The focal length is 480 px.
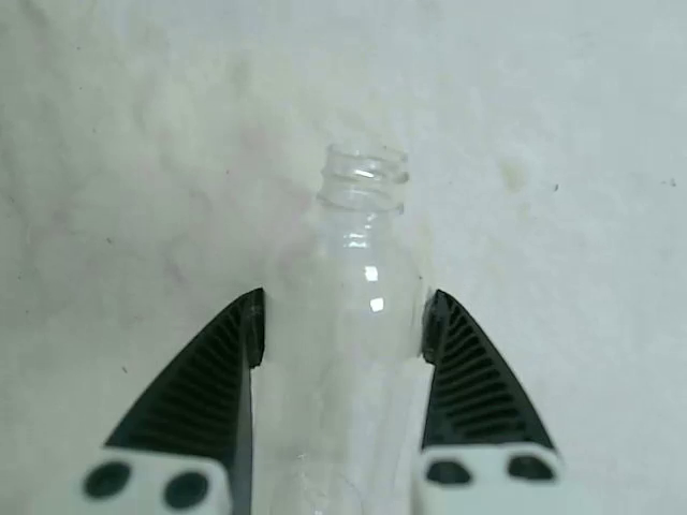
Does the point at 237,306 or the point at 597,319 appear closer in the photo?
the point at 237,306

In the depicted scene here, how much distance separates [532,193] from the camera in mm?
169

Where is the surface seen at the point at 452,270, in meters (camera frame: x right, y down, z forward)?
(0.035, 0.005, 0.168)

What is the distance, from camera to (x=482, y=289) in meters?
0.169

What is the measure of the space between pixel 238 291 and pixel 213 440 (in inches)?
3.06

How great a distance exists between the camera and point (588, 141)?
0.170 meters

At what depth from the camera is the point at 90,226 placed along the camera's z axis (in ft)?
0.510

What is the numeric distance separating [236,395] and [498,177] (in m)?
0.116

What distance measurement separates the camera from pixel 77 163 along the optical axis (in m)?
0.155

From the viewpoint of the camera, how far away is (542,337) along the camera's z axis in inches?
6.74

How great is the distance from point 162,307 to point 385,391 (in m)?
0.078

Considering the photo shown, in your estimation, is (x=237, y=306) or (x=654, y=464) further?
(x=654, y=464)

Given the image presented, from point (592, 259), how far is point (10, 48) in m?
0.205

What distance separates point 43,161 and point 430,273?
13.0 centimetres

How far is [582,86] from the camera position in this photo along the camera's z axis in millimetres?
170

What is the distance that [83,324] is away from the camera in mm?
156

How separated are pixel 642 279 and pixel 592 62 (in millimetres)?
79

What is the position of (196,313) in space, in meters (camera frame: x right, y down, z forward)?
(-0.051, 0.018, 0.160)

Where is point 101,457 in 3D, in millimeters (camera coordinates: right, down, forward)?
(-39, 31, 75)

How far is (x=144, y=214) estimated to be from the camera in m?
0.157
